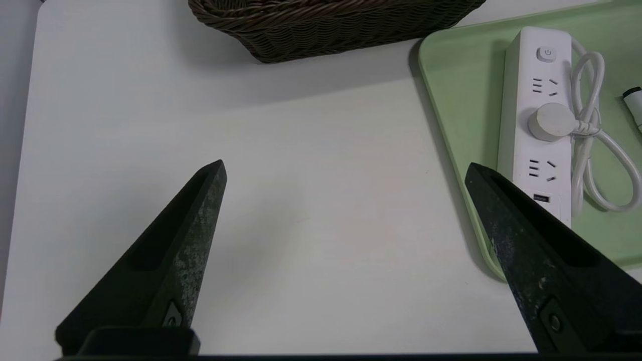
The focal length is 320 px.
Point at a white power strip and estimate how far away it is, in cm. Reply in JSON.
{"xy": [544, 125], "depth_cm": 26.8}
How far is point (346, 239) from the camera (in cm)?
29.2
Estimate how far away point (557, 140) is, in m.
0.28
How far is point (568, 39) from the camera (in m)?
0.31
